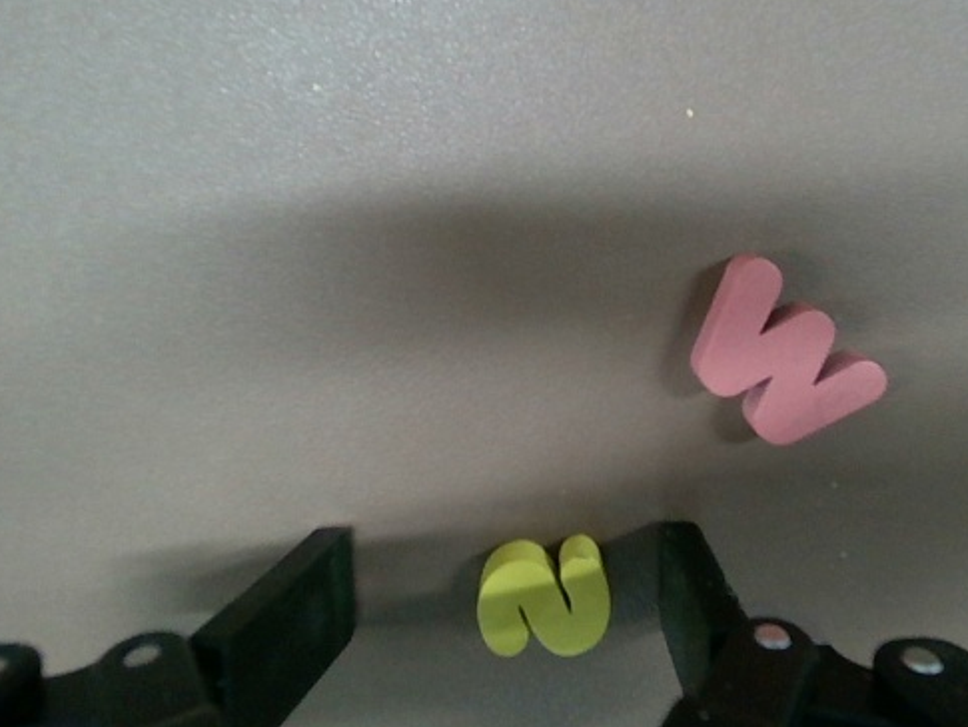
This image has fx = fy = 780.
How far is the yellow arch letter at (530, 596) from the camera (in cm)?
14.5
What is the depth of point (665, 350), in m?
0.146
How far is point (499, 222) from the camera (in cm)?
14.0
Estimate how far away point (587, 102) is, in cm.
13.8
